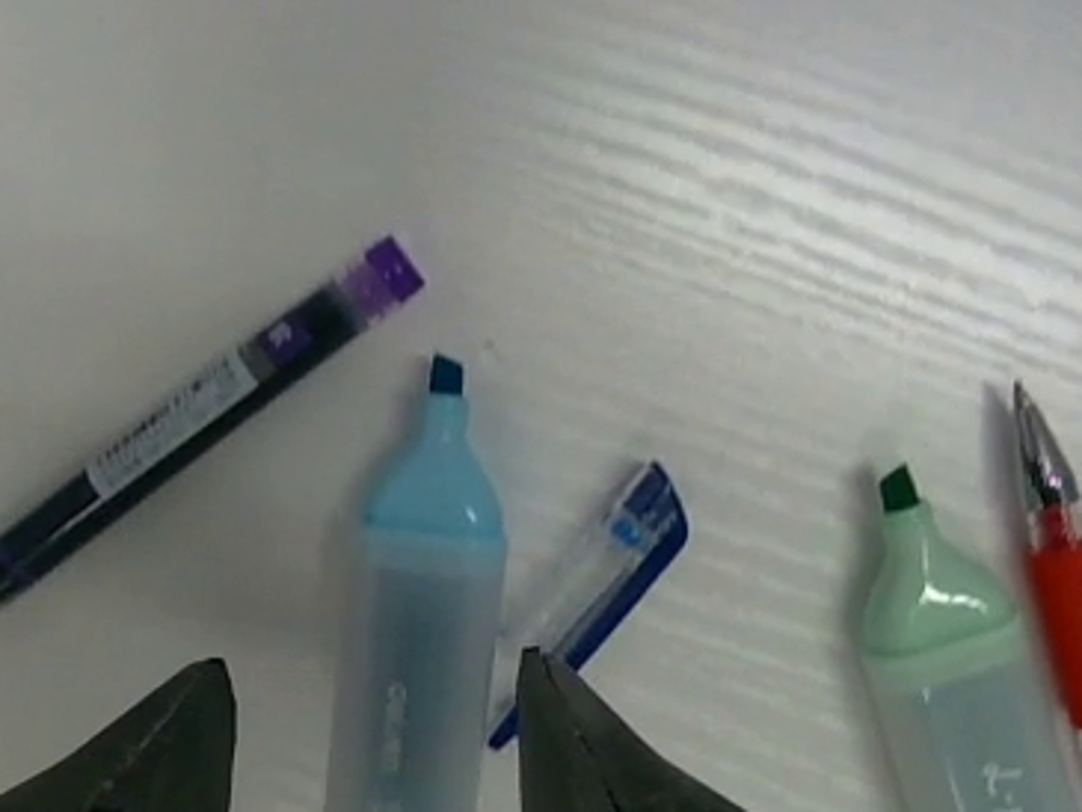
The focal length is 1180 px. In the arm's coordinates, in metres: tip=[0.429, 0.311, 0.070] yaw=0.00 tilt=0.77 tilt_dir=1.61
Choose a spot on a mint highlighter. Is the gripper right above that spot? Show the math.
Mint highlighter: pixel (953, 671)
Going straight down, the gripper lands at: (387, 639)
Offset right in the picture ~ 0.083 m
Offset up in the picture ~ -0.005 m
Picture right, in the arm's axes = (cos(yaw), sin(yaw)) = (cos(0.00), sin(0.00)) = (1.000, 0.000)
Picture up, in the arm's axes = (-sin(yaw), cos(yaw)) = (0.000, 1.000)
Move = offset right * picture right + offset up * picture up = 0.083 * (1.000, 0.000) + (-0.005) * (0.000, 1.000) = (0.083, -0.005) m
New position = tip + move = (0.429, 0.311) + (0.083, -0.005) = (0.512, 0.306) m
Length of the move = sqrt(0.083**2 + (-0.005)**2) = 0.083 m
Lined up (within 0.02 m)? 0.083 >= 0.02, so no
